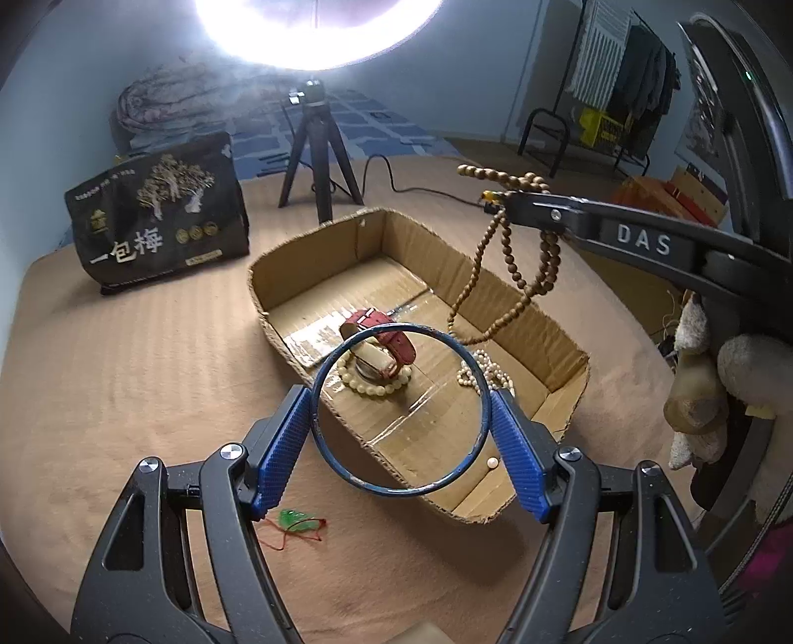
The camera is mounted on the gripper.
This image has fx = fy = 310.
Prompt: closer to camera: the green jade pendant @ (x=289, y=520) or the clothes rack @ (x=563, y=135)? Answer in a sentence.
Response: Of the two, the green jade pendant @ (x=289, y=520) and the clothes rack @ (x=563, y=135), the one nearest the camera is the green jade pendant.

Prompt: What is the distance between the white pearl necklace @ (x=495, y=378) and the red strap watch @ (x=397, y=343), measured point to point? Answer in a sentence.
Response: The direct distance between the white pearl necklace @ (x=495, y=378) and the red strap watch @ (x=397, y=343) works out to 10.2 centimetres.

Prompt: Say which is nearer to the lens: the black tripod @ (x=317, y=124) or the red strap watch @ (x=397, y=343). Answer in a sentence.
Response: Of the black tripod @ (x=317, y=124) and the red strap watch @ (x=397, y=343), nearest the camera position is the red strap watch.

